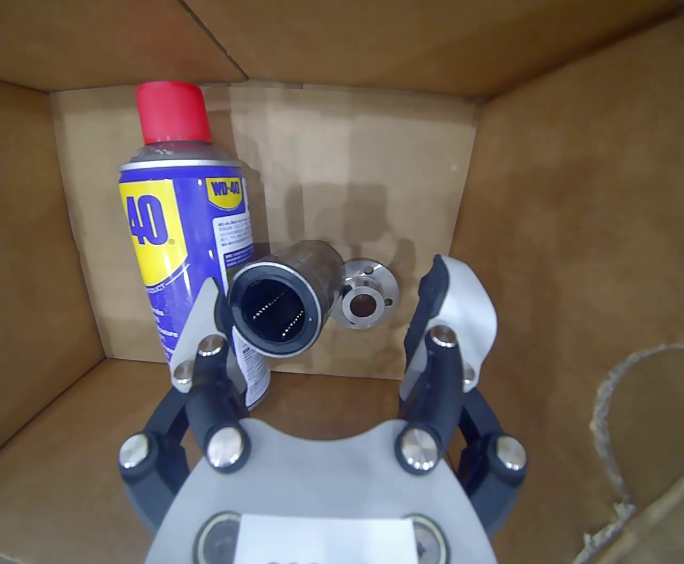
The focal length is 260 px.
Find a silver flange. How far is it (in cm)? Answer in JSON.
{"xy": [369, 296], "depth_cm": 18.0}
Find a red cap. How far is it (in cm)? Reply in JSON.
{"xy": [172, 110], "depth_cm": 11.9}
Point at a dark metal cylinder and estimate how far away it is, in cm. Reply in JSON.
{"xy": [281, 300], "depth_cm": 13.5}
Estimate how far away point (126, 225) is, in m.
0.179
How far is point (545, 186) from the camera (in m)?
0.103
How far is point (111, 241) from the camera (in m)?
0.183
